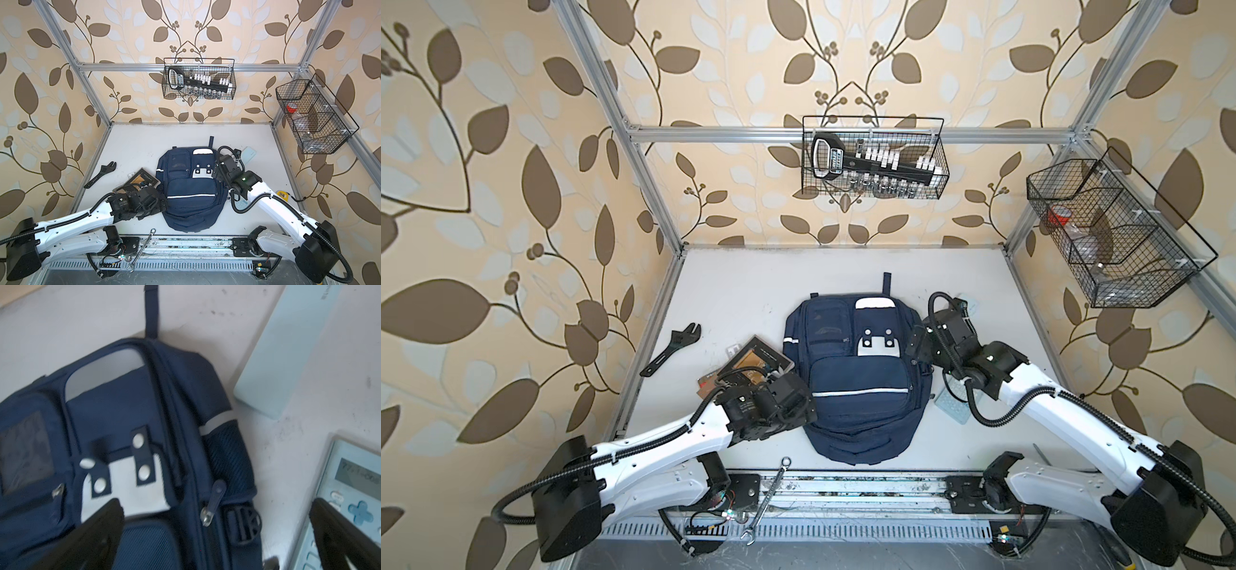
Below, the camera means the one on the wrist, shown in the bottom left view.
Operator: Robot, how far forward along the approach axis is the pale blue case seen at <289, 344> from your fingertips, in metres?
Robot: 0.189 m
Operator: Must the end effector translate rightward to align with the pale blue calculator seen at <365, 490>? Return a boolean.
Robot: True
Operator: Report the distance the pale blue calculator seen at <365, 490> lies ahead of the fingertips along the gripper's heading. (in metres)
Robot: 0.069 m
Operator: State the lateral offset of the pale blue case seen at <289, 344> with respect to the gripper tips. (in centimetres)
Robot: Right by 9.7 cm
